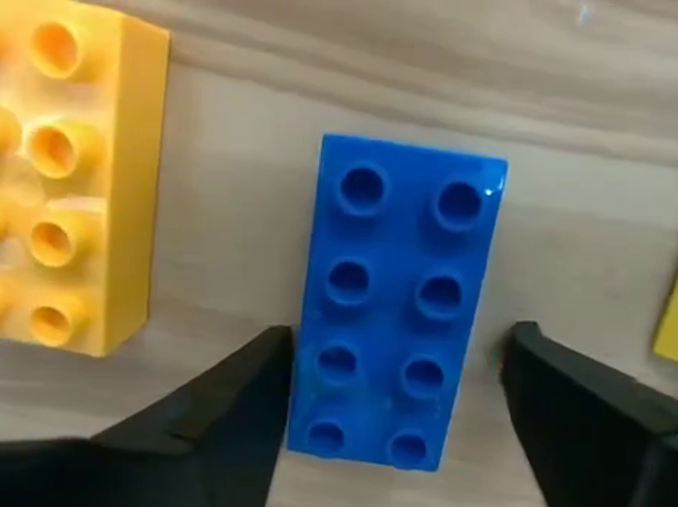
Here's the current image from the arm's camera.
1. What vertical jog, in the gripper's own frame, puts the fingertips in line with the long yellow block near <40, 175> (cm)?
Up: 4.1 cm
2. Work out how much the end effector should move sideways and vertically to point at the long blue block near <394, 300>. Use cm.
Left: 0.4 cm / up: 1.9 cm
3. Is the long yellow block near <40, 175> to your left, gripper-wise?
Yes
